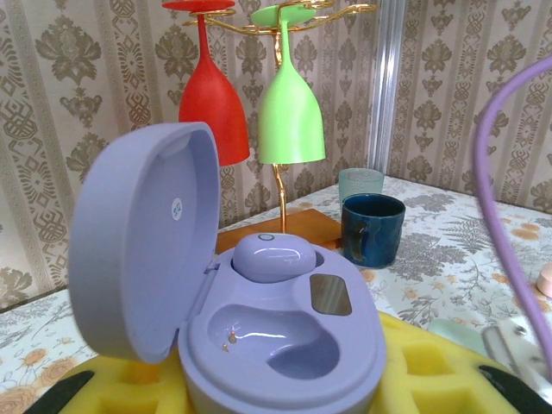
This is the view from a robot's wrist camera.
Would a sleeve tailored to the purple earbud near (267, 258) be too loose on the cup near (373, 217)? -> no
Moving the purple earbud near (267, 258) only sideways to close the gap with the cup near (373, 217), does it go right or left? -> right
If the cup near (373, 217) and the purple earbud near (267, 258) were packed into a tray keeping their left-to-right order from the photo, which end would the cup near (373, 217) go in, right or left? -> right
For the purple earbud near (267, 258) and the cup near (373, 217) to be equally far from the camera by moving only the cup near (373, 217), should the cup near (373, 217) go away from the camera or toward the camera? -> toward the camera
